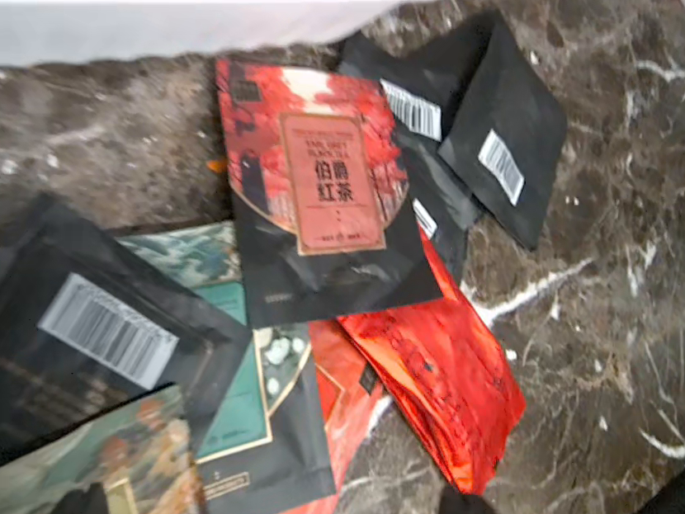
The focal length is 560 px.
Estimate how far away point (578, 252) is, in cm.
30.0
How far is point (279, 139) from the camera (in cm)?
19.7
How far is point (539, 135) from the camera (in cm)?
29.0
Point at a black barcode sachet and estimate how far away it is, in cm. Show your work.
Pixel: (89, 318)
Opposite edges: (54, 299), (166, 364)
Apparent size = sqrt((166 - 54)^2 + (364 - 299)^2) = 129 px
Real size ≈ 3.6 cm
Distance from the camera = focal length * real size / apparent size = 560 * 3.6 / 129 = 15.6 cm
